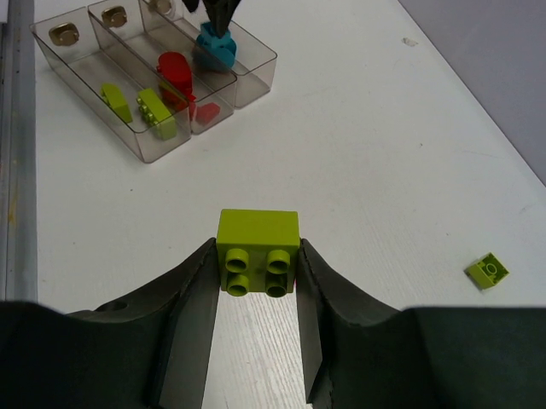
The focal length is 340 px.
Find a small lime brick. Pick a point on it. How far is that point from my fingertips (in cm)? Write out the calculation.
Where the fingertips would meet: at (259, 246), depth ≈ 14.9 cm
Small lime brick: at (488, 272), depth ≈ 40.1 cm
Forward = object depth − fingertip depth = 40.1 − 14.9 = 25.2 cm
Right of the fingertips ≈ 26.7 cm
Down from the fingertips ≈ 6.0 cm
Total distance = √(forward² + right² + down²) = √(25.2² + 26.7² + 6.0²) = 37.2 cm
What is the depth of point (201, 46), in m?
0.48
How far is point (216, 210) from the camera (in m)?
0.41
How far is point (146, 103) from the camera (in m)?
0.43
